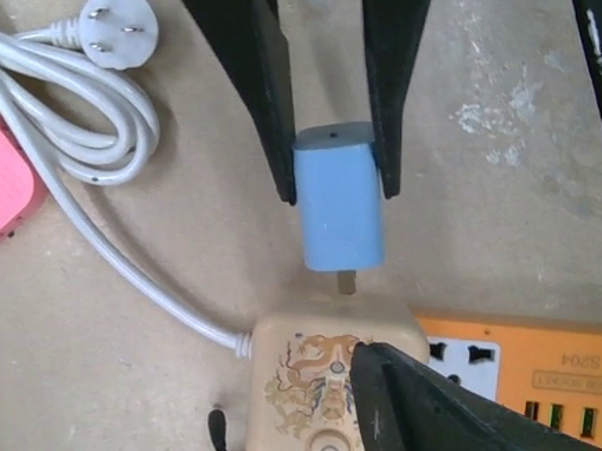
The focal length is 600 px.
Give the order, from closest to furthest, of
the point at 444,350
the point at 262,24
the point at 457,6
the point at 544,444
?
the point at 544,444 < the point at 262,24 < the point at 444,350 < the point at 457,6

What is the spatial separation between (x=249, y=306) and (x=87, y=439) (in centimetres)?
10.9

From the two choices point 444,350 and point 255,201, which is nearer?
point 444,350

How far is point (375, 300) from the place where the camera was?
0.738ft

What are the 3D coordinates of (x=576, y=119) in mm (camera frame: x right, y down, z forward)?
(118, -46, 281)

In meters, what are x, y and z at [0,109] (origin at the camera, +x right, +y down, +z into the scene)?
(-0.135, -0.052, 0.254)

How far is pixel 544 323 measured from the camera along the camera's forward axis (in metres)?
0.265

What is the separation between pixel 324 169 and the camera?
0.633 feet

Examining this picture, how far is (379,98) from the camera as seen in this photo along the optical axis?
17.2cm

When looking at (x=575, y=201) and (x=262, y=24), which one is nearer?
(x=262, y=24)

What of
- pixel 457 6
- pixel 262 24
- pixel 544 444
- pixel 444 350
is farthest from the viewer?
pixel 457 6

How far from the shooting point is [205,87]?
28.2 centimetres

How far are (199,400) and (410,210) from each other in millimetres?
135

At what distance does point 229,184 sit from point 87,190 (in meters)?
0.070

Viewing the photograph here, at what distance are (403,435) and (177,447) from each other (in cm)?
19.1

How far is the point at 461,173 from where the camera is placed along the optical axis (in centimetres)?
28.2

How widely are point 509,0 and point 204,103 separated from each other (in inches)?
5.59

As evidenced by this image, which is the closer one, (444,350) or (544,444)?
(544,444)

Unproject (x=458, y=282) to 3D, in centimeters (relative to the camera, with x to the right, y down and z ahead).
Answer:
(7.0, 2.7, 28.2)

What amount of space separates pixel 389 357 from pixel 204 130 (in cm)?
17.3

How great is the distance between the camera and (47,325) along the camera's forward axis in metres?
0.285

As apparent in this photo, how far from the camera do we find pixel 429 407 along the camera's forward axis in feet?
0.379

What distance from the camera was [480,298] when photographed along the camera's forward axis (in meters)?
0.283
